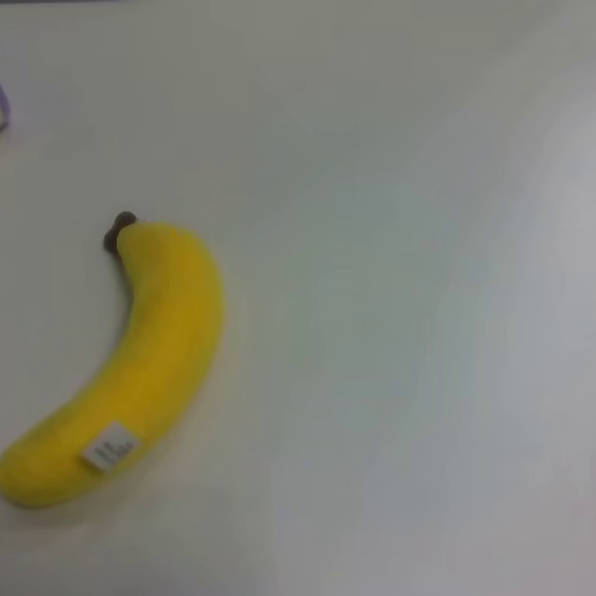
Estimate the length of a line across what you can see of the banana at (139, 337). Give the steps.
Real span: about 16.0 cm
Edges: (63, 500), (190, 232)
Span in pixels = sqrt((190 - 63)^2 + (500 - 232)^2) = 297 px
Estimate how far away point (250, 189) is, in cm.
49.6
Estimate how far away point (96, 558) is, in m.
0.36
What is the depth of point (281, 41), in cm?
58.3
